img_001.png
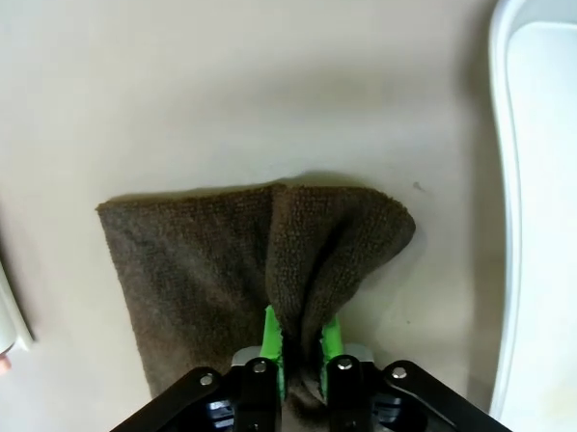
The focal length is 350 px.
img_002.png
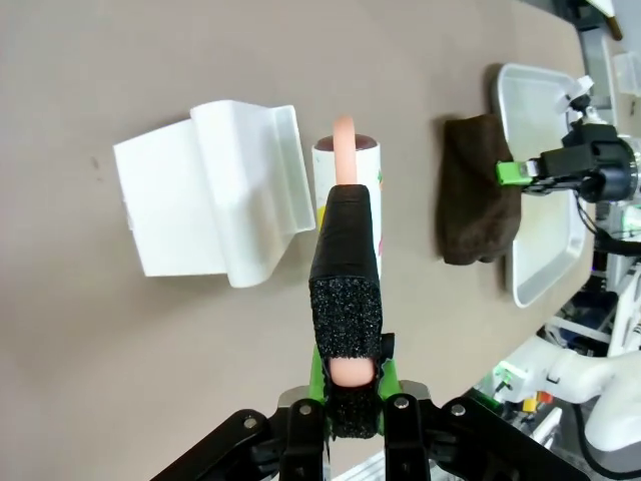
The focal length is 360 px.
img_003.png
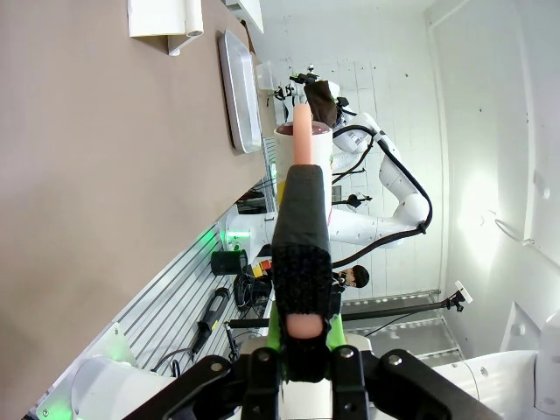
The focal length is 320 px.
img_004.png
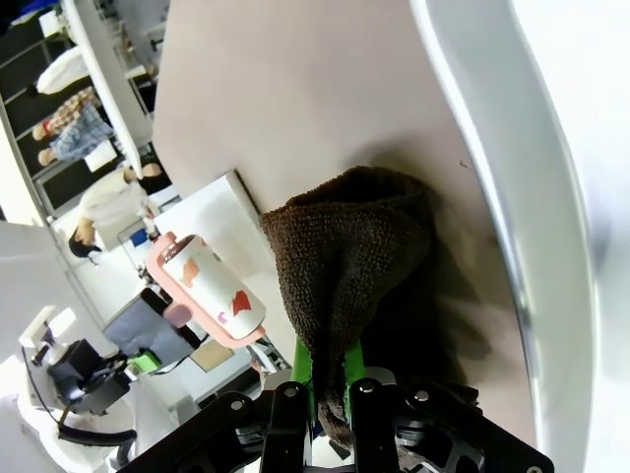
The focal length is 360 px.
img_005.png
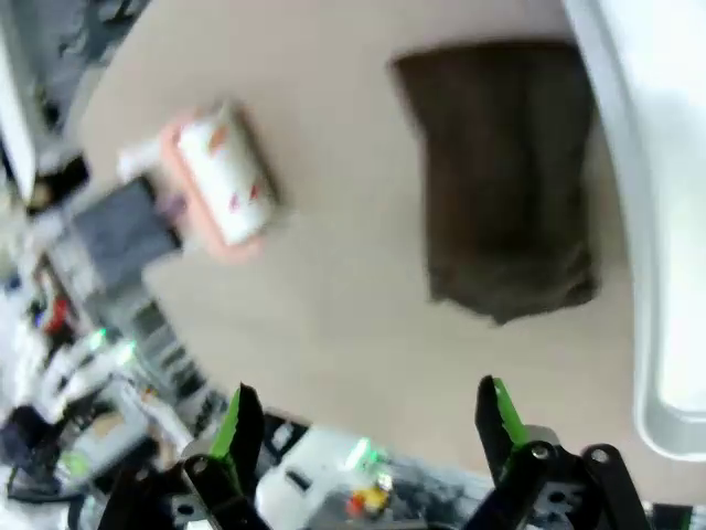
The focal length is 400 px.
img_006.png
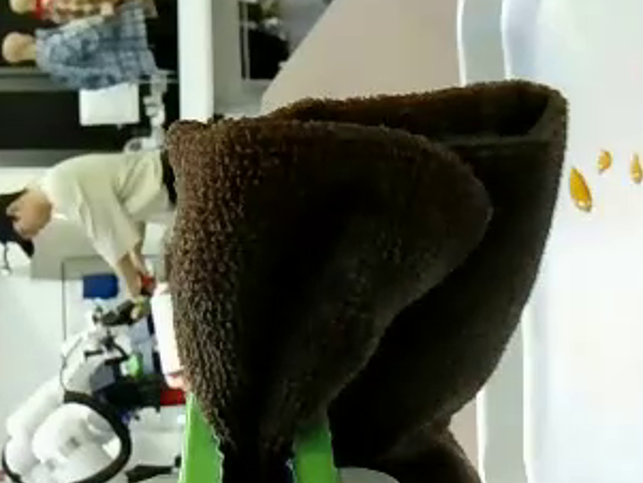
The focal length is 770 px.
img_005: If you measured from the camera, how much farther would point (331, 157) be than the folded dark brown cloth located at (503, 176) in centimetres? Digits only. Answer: 9.3
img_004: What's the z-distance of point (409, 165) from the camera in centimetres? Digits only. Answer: 14.6
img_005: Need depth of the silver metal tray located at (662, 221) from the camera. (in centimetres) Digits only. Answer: 17.1
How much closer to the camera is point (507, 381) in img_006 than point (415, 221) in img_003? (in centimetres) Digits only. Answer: 52.8
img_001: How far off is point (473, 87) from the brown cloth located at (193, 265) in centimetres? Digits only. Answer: 13.9
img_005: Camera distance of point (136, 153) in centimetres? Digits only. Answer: 32.2
